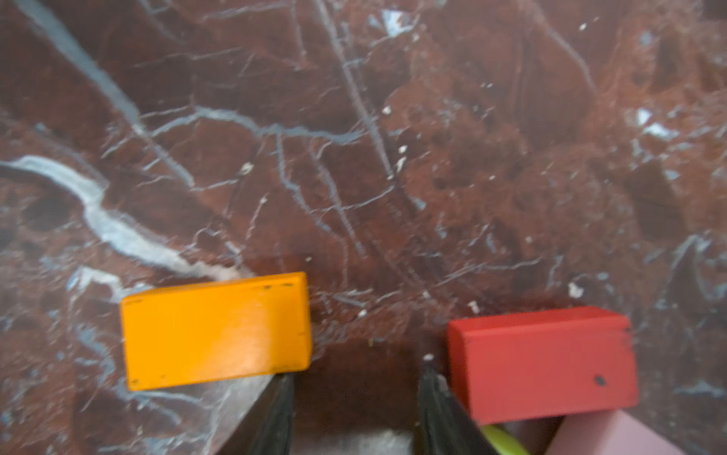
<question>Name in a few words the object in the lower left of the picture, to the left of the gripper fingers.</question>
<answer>An orange rectangular block</answer>
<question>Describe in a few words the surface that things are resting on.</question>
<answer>Brown marble-patterned surface with pale veins</answer>
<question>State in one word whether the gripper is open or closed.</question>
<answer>Open</answer>
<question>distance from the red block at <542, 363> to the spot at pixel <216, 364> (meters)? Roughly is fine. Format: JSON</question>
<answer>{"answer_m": 0.11}</answer>
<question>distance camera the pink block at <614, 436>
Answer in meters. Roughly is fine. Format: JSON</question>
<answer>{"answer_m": 0.09}</answer>
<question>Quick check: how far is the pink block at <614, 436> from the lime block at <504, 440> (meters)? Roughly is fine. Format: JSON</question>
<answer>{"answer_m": 0.04}</answer>
